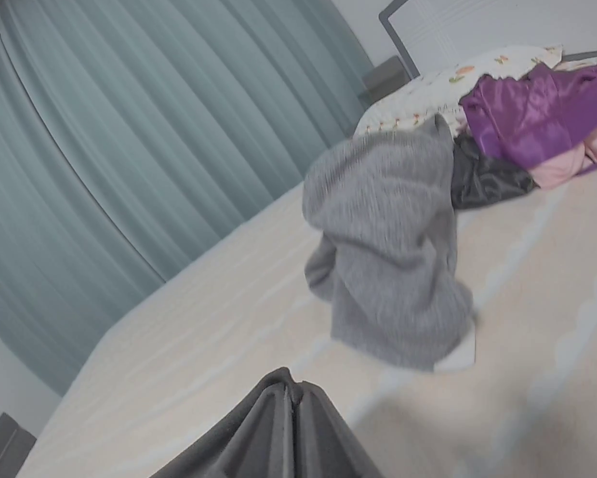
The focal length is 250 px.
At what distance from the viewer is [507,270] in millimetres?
160

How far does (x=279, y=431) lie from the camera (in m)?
0.06

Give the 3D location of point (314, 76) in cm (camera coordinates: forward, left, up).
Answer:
(125.5, -9.4, 89.6)

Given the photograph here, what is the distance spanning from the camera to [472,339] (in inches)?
5.24

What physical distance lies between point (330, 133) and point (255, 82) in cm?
49.1

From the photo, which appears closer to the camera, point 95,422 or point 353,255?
point 353,255

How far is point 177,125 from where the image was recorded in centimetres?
114.3

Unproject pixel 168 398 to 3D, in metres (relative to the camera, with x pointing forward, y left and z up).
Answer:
(0.267, 0.172, -0.210)

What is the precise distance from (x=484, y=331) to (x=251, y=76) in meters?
1.41

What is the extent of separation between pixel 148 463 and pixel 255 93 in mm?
1421

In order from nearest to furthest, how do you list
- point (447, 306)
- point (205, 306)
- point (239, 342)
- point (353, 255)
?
point (447, 306)
point (353, 255)
point (239, 342)
point (205, 306)

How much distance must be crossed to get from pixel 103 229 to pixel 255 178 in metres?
0.91

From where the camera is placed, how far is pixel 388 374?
153mm

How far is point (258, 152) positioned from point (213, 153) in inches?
9.08

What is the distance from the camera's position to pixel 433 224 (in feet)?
0.66

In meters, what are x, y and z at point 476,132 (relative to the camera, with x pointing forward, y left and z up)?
(0.241, -0.203, 0.123)

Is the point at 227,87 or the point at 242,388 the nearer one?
the point at 242,388

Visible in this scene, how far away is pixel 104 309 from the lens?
128.9 centimetres

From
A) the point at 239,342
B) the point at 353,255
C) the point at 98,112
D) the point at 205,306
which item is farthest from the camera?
the point at 98,112

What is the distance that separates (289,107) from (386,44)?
2.019 feet

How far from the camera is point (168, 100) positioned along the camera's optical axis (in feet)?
3.59

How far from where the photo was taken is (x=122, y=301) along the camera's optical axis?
129.7 centimetres

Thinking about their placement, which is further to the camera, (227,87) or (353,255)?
(227,87)
